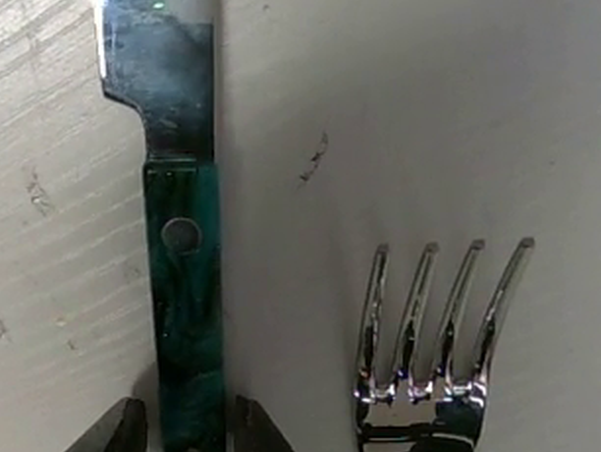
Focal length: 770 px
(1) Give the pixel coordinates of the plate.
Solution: Not found
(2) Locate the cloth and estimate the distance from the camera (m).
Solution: No cloth in this image
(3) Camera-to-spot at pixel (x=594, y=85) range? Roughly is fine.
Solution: 0.12m
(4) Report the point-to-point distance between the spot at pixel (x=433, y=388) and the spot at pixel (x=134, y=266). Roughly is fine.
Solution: 0.06m
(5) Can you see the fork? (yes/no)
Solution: Yes
